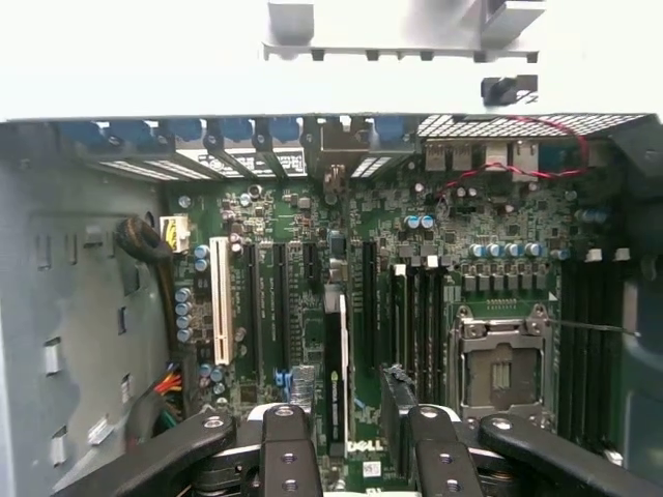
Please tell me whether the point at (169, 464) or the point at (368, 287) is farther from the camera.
point at (368, 287)
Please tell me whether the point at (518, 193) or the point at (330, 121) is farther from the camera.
point at (518, 193)
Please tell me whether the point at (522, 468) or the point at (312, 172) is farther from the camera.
point at (312, 172)
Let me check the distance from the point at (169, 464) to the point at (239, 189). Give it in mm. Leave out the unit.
218
